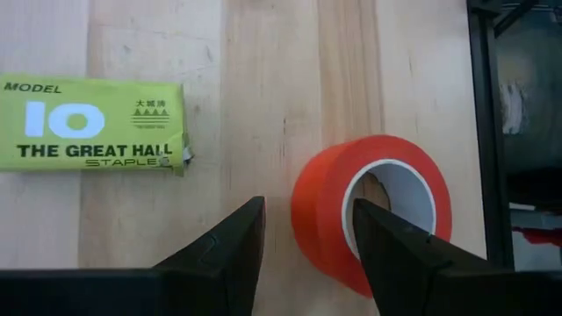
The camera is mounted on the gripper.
Prompt: Once the photo is flipped top to bottom, which side of the frame holds the green staple box at pixel 91,123, right or left?
Response: left

Prompt: Ignoring the half of the frame that the part of the green staple box at pixel 91,123 is missing from, which half remains to look at, right or left?
Response: left

